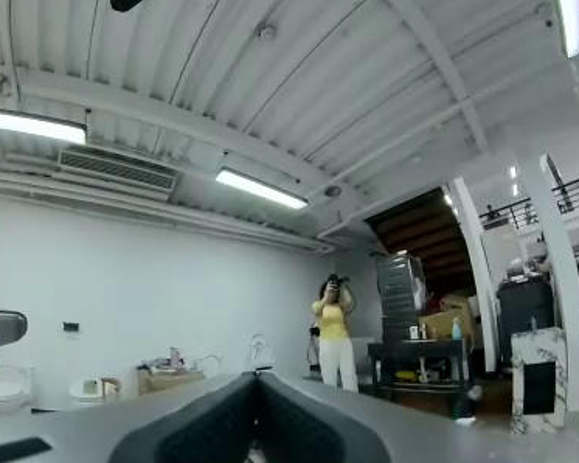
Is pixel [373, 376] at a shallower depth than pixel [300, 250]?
yes
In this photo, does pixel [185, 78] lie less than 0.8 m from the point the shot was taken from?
no
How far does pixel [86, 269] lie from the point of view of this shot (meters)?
2.14
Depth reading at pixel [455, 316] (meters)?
2.16
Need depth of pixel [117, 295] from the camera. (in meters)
2.28
